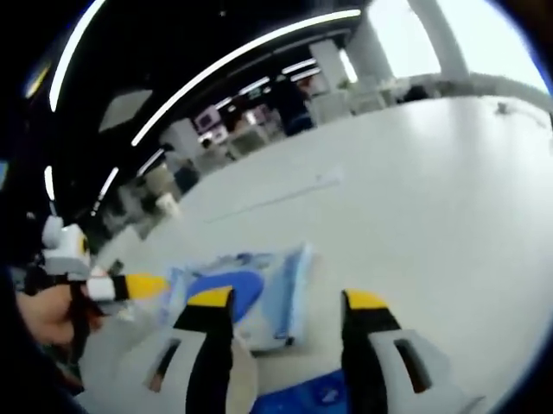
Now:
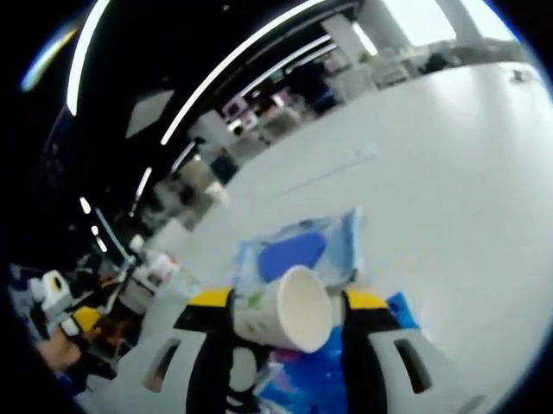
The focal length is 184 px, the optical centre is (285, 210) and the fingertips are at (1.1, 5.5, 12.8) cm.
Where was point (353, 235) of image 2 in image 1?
[296, 284]
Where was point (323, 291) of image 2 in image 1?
[248, 355]
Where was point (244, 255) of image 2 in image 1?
[175, 285]
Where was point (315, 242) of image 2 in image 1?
[251, 285]
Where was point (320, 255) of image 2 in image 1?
[253, 303]
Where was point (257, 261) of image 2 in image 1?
[185, 295]
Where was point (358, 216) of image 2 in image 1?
[305, 257]
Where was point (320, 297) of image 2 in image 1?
[244, 362]
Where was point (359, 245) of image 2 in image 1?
[301, 300]
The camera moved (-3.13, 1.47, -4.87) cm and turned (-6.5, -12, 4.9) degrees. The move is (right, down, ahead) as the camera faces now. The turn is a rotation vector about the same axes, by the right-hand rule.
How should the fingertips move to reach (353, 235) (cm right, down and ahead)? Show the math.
Match in image 1: (296, 284)
Lens distortion: too large to triangulate
Depth ≈ 18.5 cm
Right of the camera ≈ 7.3 cm
Down from the camera ≈ 2.6 cm
Offset = (right, down, depth) - fingertips = (7.3, 2.6, 18.5) - (1.1, 5.5, 12.8) = (6.2, -2.9, 5.7) cm
Is that point where the fingertips would close? no
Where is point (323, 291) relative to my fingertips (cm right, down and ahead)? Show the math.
Match in image 1: (248, 355)
Lens distortion: too large to triangulate
Depth ≈ 15.8 cm
Right of the camera ≈ 3.6 cm
Down from the camera ≈ 7.7 cm
Offset = (right, down, depth) - fingertips = (3.6, 7.7, 15.8) - (1.1, 5.5, 12.8) = (2.5, 2.2, 3.0) cm
Is that point where the fingertips would close? no
